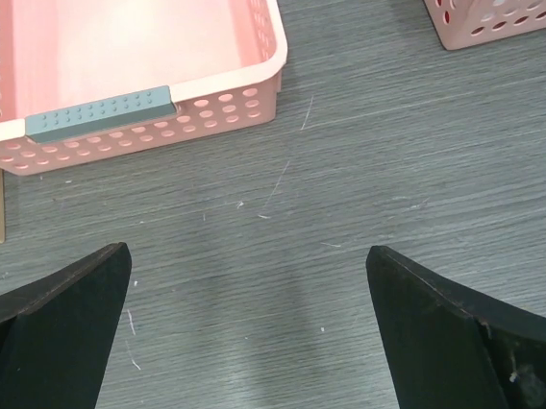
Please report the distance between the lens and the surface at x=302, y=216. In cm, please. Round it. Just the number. 28
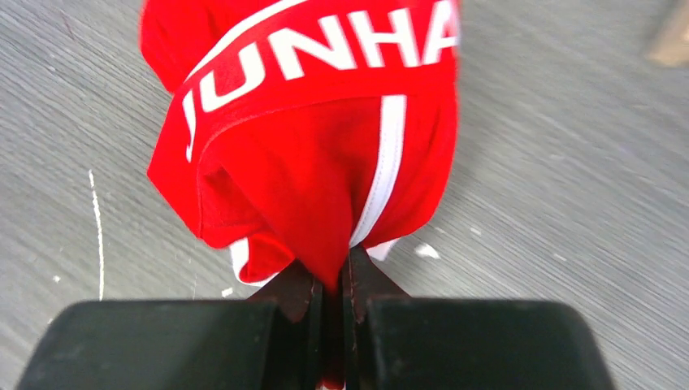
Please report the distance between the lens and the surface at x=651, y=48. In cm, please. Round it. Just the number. 18
